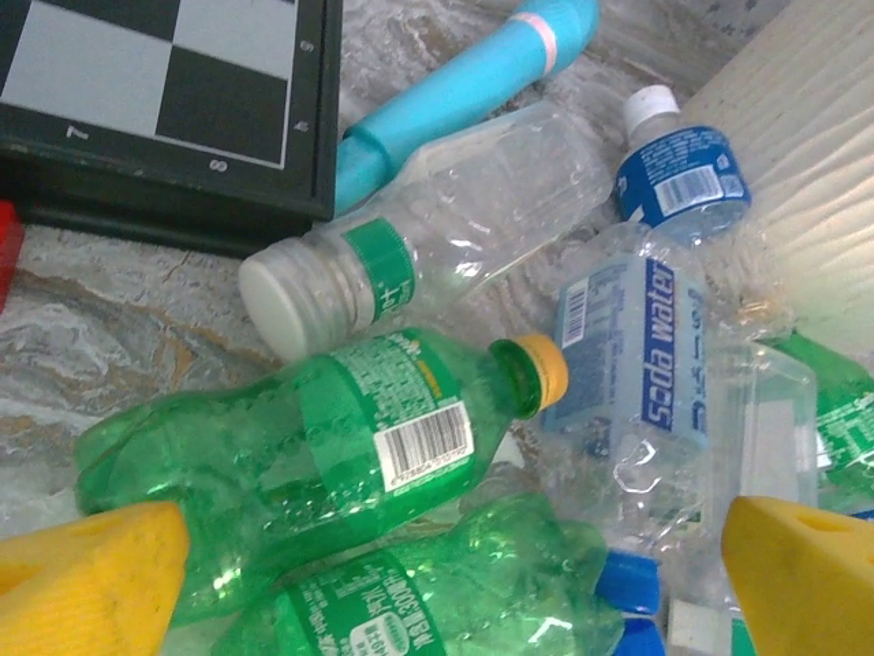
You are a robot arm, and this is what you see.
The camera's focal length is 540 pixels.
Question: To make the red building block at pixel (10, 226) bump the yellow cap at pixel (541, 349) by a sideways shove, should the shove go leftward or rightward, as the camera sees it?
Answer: rightward

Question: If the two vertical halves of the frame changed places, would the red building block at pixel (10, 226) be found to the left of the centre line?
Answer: no

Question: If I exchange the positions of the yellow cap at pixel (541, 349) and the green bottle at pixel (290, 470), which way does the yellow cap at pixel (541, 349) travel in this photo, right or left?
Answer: left

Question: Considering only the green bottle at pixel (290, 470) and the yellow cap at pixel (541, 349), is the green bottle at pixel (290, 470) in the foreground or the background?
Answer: the foreground

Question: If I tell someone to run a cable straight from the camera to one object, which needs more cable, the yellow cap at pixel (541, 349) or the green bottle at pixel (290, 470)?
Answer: the yellow cap

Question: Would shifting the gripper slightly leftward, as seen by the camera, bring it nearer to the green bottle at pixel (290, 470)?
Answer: yes

